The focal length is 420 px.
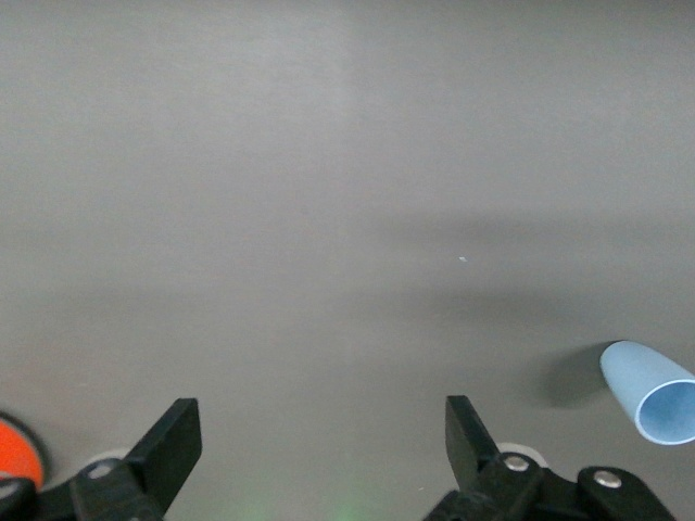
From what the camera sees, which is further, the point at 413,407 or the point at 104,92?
the point at 413,407

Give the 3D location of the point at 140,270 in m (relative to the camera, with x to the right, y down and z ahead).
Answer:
(-0.265, 0.007, 0.529)

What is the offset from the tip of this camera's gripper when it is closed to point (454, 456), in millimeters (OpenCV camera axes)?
(45, 2, -24)

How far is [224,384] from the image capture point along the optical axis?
0.571 meters

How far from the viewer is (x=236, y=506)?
2.088 ft

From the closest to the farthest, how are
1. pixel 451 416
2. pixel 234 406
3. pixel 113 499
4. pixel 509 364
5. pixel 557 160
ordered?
1. pixel 113 499
2. pixel 451 416
3. pixel 557 160
4. pixel 509 364
5. pixel 234 406

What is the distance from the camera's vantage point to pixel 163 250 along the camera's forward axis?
51.8 centimetres

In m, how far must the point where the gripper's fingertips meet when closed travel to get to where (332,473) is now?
0.499

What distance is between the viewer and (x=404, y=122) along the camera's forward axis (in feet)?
1.482

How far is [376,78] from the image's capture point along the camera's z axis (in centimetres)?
44.1

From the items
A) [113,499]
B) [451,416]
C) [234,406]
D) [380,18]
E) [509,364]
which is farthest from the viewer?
[234,406]

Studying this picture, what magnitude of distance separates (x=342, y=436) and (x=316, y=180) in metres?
0.350

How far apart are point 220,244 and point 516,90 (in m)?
0.372

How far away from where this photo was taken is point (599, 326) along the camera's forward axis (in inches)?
19.91

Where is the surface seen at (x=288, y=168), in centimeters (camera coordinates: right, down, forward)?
(-7.1, -10.9, 47.6)

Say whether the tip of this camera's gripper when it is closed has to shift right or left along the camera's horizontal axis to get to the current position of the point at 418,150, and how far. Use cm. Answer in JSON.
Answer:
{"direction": "right", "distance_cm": 8.4}

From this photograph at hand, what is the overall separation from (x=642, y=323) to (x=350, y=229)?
1.210ft

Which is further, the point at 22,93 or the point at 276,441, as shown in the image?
the point at 276,441

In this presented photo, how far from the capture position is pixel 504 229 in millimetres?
478

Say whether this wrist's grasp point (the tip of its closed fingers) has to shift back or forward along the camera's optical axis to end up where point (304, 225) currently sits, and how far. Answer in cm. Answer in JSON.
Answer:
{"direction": "forward", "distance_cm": 33.0}

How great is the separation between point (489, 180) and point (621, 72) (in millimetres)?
164

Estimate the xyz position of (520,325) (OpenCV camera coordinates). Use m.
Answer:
(0.207, 0.073, 0.512)

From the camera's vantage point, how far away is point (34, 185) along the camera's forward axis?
50.5 centimetres

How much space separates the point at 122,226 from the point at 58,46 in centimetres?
20.3

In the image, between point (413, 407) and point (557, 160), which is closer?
point (557, 160)

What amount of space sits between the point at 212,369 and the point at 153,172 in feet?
0.867

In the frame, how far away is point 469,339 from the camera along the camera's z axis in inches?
20.56
